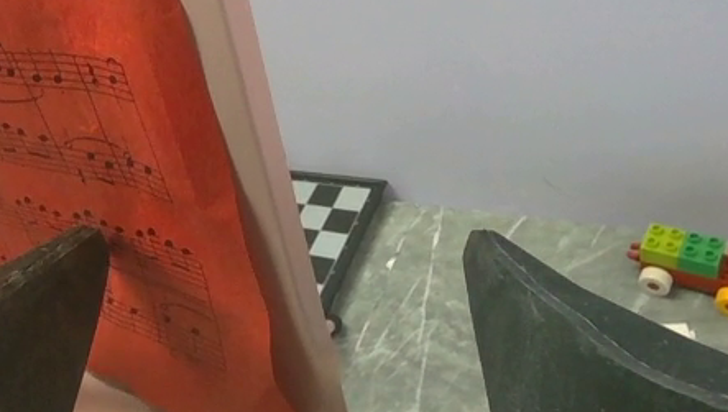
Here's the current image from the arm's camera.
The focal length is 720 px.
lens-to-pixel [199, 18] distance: 99 mm
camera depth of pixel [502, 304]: 124 mm
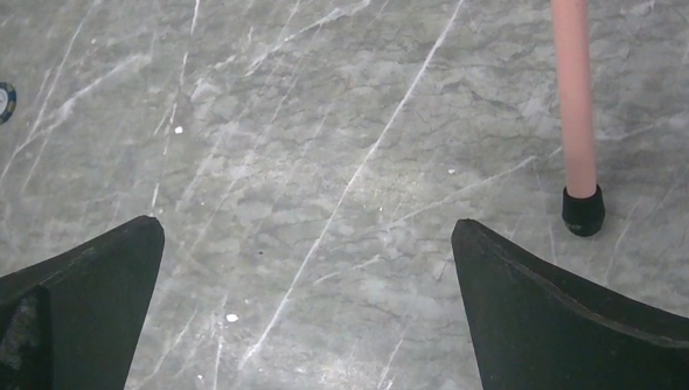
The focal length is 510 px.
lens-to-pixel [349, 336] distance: 312 mm
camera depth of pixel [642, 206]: 268 mm
